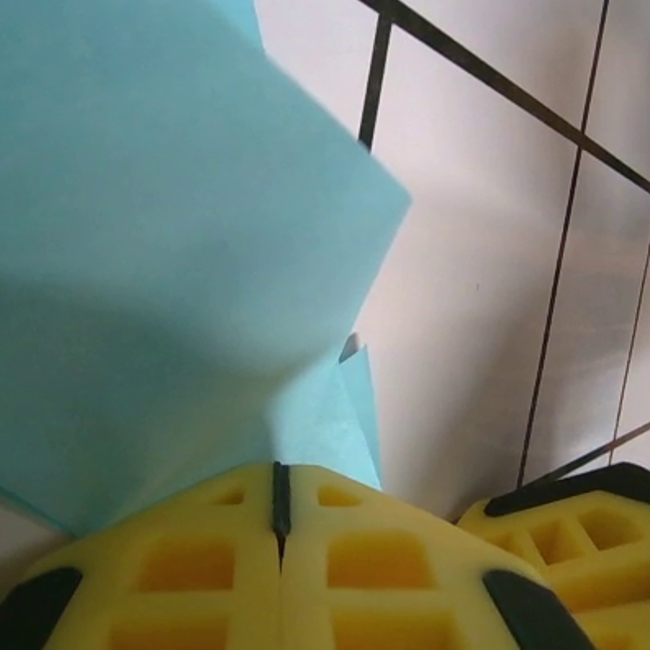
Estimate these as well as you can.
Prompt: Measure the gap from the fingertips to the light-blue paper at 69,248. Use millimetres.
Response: 50

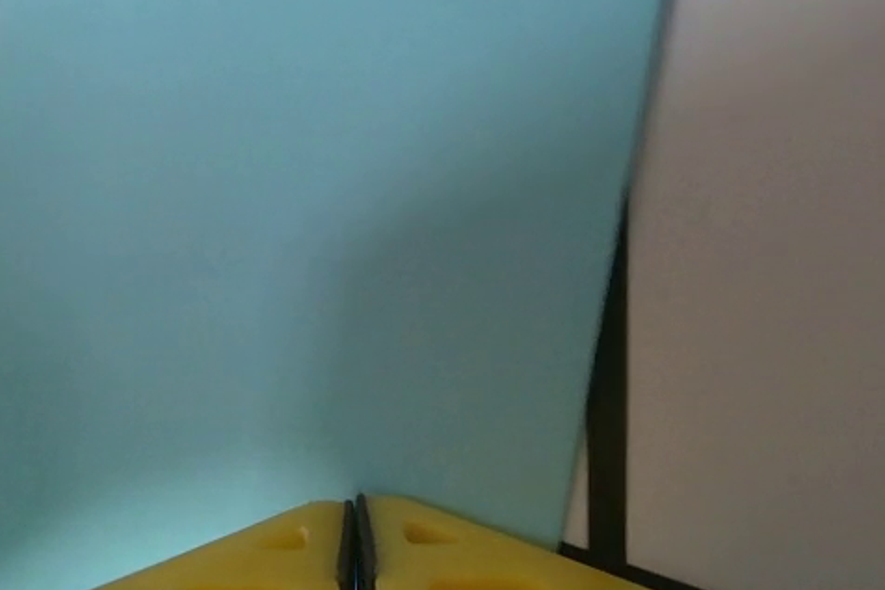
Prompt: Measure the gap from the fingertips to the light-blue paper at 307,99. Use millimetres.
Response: 54

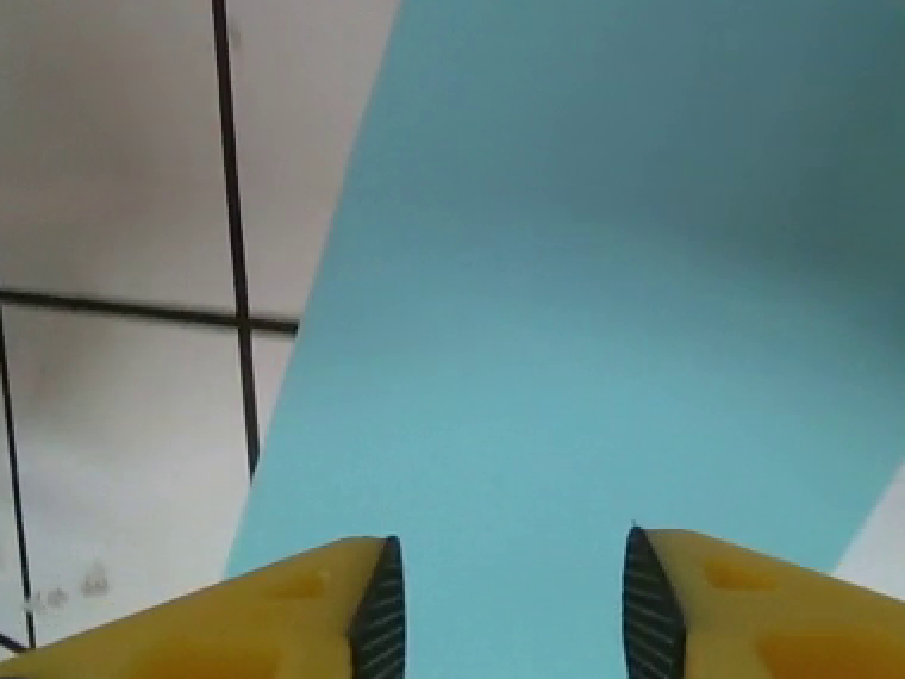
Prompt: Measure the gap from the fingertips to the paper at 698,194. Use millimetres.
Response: 59

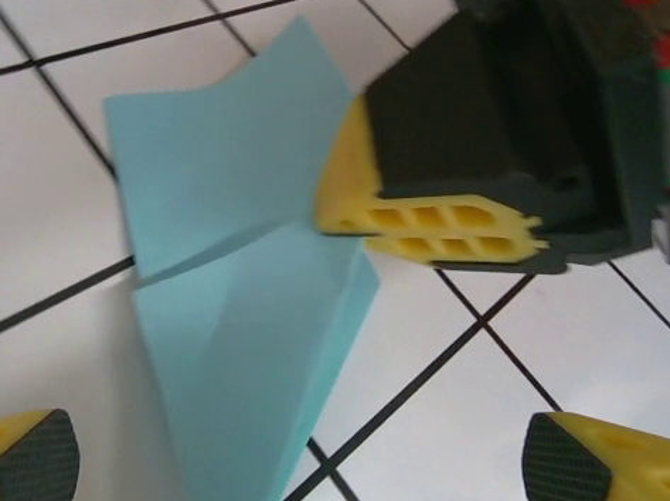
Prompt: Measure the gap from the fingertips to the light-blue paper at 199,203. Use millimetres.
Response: 147

